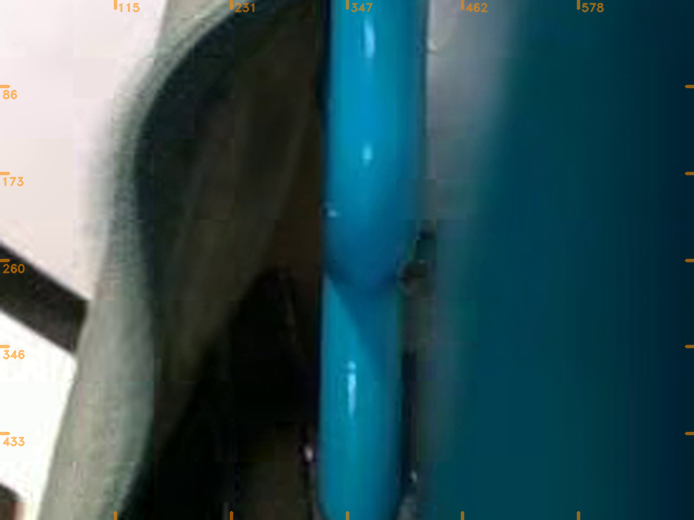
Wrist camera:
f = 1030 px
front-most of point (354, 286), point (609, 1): point (354, 286)
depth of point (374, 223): 2.7 inches
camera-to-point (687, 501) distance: 5.3 inches
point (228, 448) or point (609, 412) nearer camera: point (228, 448)
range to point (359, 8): 2.6 inches
